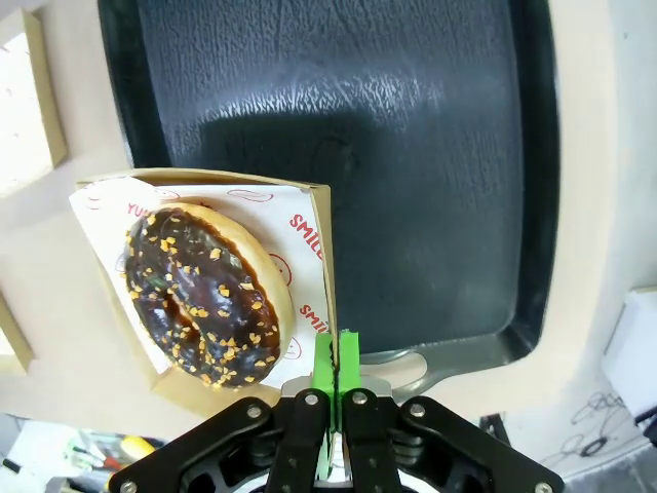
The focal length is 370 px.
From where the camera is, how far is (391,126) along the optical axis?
0.231m

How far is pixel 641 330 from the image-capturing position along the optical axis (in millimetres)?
1219

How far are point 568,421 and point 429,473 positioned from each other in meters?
2.344

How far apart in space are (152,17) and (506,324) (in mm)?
370

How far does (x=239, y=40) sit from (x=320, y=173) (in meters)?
0.105

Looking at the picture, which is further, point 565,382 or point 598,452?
point 598,452

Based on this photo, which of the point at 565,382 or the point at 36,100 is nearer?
the point at 36,100

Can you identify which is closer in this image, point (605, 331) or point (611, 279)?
point (611, 279)

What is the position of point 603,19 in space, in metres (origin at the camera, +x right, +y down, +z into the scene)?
(0.210, -0.181, 0.186)

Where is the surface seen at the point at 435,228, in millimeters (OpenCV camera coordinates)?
(77, -20, 263)

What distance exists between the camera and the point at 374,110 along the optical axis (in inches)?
8.90

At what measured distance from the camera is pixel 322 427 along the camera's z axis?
0.288ft

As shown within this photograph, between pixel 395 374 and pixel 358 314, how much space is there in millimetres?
68

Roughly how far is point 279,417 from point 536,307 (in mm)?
255

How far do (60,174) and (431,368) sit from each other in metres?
0.361

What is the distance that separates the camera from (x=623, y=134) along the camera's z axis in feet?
0.741

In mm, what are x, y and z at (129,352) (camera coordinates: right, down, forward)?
(-205, 99, 336)

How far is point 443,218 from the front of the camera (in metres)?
0.259

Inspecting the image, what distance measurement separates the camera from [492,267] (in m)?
0.276

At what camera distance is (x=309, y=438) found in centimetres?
8.4

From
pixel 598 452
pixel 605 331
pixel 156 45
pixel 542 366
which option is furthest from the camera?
pixel 598 452

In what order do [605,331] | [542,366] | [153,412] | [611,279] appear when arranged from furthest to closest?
[605,331]
[611,279]
[153,412]
[542,366]

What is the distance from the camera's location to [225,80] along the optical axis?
0.716 feet
